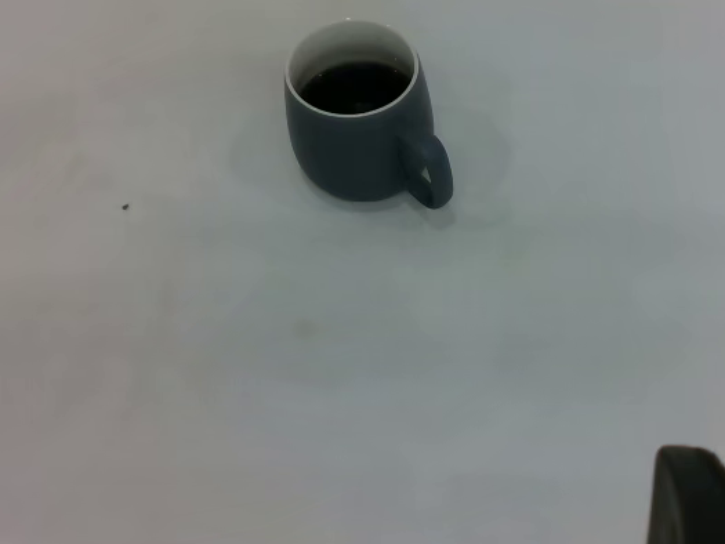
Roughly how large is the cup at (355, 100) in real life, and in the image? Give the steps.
True span ≈ 11.7 cm
Edge pixels: (333, 23), (383, 197)
Span in the image = √((383 − 333)² + (197 − 23)²) = 181 px
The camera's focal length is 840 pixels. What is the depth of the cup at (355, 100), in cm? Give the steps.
Distance = focal length × true span ÷ span in the image = 840 × 11.7 ÷ 181 = 54.3 cm
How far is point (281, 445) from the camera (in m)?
0.481
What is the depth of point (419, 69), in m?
0.521
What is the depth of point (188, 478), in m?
0.472
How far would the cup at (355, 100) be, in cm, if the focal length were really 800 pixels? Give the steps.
Distance = focal length × true span ÷ span in the image = 800 × 11.7 ÷ 181 = 51.7 cm
